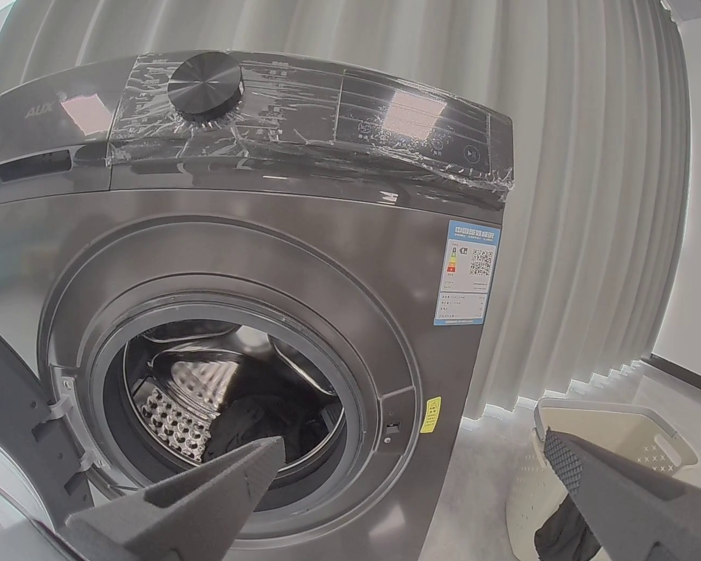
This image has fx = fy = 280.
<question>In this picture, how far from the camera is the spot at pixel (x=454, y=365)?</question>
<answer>It's roughly 29.4 cm from the lens.</answer>
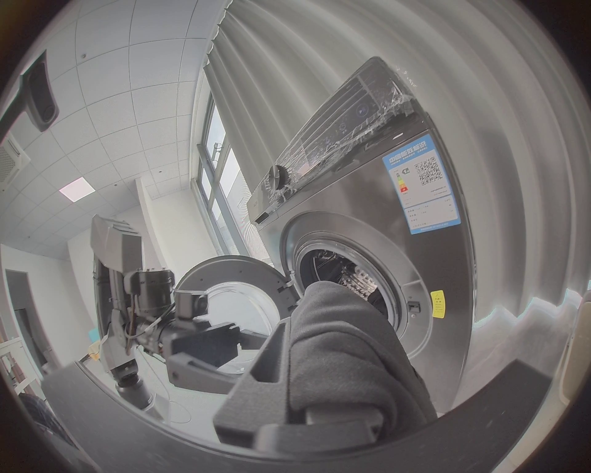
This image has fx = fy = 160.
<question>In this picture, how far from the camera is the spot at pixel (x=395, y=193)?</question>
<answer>It's roughly 18.6 cm from the lens.</answer>
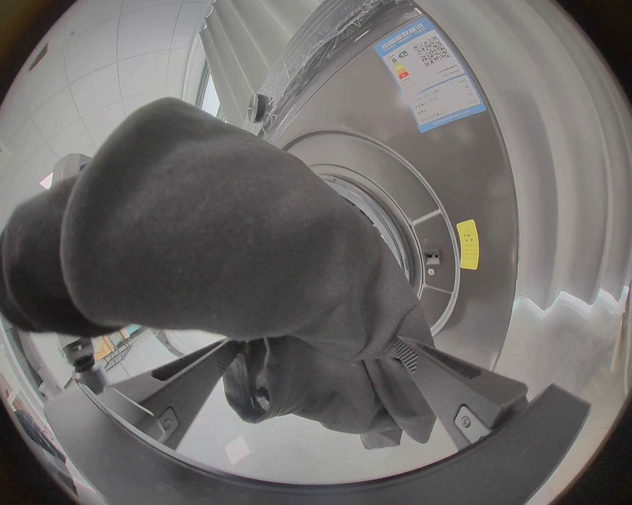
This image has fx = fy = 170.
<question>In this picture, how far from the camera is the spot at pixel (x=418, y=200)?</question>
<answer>It's roughly 16.6 cm from the lens.</answer>
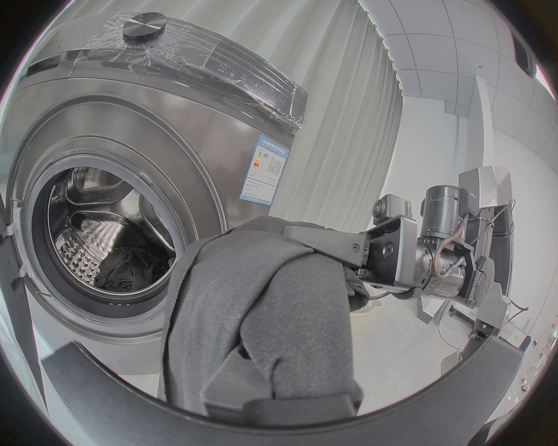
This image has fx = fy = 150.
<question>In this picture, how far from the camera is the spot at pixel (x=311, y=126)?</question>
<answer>It's roughly 77.7 cm from the lens.</answer>
